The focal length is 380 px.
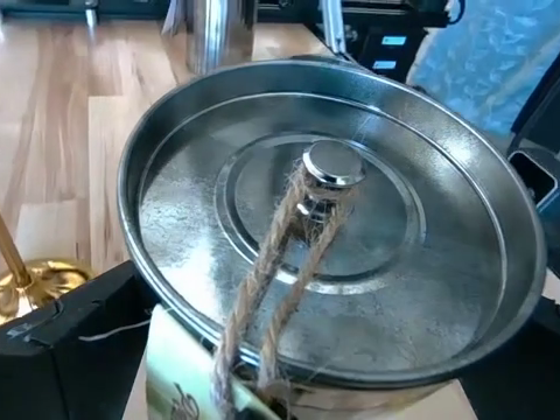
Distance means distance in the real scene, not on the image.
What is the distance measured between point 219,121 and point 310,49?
465 millimetres

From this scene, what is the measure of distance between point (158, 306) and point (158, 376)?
1.5 cm

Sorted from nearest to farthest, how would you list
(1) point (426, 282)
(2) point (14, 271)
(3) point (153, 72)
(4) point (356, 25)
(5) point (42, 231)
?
(1) point (426, 282)
(2) point (14, 271)
(5) point (42, 231)
(3) point (153, 72)
(4) point (356, 25)

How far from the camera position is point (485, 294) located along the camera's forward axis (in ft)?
0.278

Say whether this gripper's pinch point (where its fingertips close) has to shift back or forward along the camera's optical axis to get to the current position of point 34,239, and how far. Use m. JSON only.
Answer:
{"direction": "forward", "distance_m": 0.122}

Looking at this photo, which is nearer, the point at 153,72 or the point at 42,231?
the point at 42,231

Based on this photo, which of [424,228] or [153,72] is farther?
[153,72]

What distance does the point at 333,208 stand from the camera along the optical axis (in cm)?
8.8

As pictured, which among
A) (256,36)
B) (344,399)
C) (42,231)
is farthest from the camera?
(256,36)

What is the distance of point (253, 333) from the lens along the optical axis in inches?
2.87

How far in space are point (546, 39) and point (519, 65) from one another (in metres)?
0.163

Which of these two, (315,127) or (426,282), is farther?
(315,127)

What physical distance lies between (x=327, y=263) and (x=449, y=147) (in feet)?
0.199

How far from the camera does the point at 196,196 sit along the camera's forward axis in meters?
0.097

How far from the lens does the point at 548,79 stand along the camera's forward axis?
2033mm

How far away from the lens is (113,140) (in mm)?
316

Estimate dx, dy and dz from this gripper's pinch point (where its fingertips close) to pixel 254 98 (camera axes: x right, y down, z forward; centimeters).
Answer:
(-1.2, -5.7, 1.5)

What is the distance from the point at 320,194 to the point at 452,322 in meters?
0.040

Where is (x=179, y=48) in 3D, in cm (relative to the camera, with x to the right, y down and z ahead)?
(-12.7, -20.3, 46.7)

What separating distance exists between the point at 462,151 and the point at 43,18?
549mm

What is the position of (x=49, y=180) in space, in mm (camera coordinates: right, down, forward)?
(-172, -22, 270)

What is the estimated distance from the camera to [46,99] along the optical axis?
0.343 meters

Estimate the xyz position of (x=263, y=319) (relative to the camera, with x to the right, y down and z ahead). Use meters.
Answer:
(-0.003, 0.022, 0.075)

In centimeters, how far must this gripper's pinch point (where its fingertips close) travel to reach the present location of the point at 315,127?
5.0

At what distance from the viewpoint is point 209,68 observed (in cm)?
41.6

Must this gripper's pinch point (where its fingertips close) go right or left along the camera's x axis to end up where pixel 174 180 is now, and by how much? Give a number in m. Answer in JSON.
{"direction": "left", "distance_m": 0.032}

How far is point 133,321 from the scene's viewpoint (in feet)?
0.279
